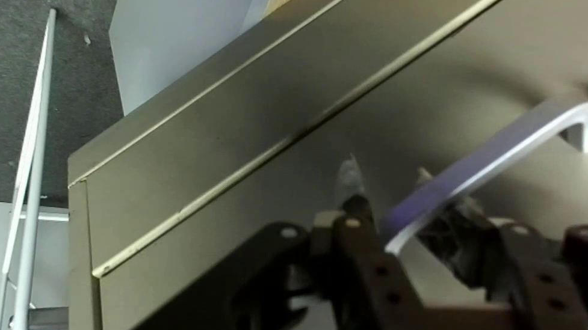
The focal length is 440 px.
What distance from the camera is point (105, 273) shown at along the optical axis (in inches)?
9.26

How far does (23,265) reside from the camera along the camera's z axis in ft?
1.485

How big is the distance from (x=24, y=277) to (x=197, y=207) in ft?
1.022

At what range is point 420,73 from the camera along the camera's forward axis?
0.739ft

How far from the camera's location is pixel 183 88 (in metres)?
0.311

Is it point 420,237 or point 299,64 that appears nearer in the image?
point 420,237

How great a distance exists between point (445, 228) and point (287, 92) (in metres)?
0.138

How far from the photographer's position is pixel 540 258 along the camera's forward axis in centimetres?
10.5

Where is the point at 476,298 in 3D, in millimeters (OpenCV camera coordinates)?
(53, 39, 126)

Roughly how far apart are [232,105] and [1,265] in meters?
1.066

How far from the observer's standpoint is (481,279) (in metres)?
0.122

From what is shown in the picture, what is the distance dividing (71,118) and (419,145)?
118.9 centimetres

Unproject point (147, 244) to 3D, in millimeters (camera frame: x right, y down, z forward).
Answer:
(-77, 42, 235)

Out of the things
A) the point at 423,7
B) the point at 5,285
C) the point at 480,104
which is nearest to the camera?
the point at 480,104

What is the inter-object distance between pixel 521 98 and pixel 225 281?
156 mm

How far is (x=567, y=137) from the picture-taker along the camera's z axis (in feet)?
0.545

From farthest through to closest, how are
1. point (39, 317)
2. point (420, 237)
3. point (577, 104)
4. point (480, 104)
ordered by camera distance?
point (39, 317)
point (480, 104)
point (420, 237)
point (577, 104)

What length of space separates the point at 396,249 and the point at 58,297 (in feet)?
3.684

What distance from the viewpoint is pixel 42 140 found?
0.610 meters

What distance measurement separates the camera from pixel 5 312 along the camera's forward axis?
37.68 inches

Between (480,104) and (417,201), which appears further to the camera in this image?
(480,104)

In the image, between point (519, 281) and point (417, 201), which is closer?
point (519, 281)

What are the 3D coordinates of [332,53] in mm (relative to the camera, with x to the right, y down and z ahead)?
(23, -67, 264)
